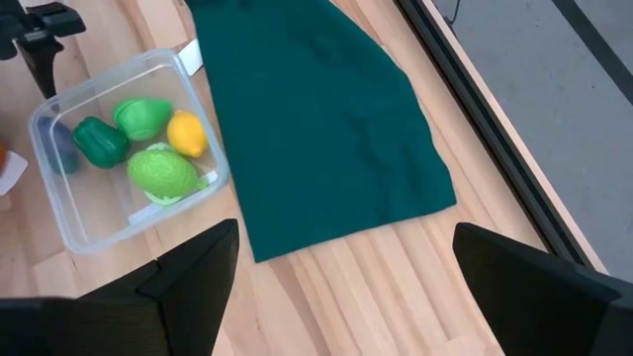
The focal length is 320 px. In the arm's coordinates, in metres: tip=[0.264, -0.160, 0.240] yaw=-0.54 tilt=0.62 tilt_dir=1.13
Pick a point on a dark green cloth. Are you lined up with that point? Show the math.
Dark green cloth: pixel (339, 169)
Going straight down, the gripper lands at: (340, 256)
Error right in the picture ≈ 0.001 m
Error up in the picture ≈ 0.094 m
Picture right, in the arm's axes = (cos(yaw), sin(yaw)) = (cos(-0.54), sin(-0.54)) = (0.858, -0.514)
Picture up, in the arm's axes = (-sin(yaw), cos(yaw)) = (0.514, 0.858)
Move = error right * picture right + error up * picture up = 0.001 * (0.858, -0.514) + 0.094 * (0.514, 0.858) = (0.049, 0.080) m
New position = tip + move = (0.264, -0.160) + (0.049, 0.080) = (0.313, -0.080) m
Length of the move = sqrt(0.049^2 + 0.080^2) = 0.094 m
Lined up (within 0.02 m)? 0.094 >= 0.02, so no
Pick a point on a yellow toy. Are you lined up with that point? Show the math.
Yellow toy: pixel (185, 130)
Going straight down, the gripper lands at: (340, 256)
Error right in the picture ≈ -0.162 m
Error up in the picture ≈ 0.128 m
Picture right, in the arm's axes = (cos(yaw), sin(yaw)) = (cos(-0.54), sin(-0.54)) = (0.858, -0.514)
Picture up, in the arm's axes = (-sin(yaw), cos(yaw)) = (0.514, 0.858)
Move = error right * picture right + error up * picture up = -0.162 * (0.858, -0.514) + 0.128 * (0.514, 0.858) = (-0.073, 0.193) m
New position = tip + move = (0.264, -0.160) + (-0.073, 0.193) = (0.191, 0.033) m
Length of the move = sqrt((-0.073)^2 + 0.193^2) = 0.206 m
Lined up (within 0.02 m)? 0.206 >= 0.02, so no
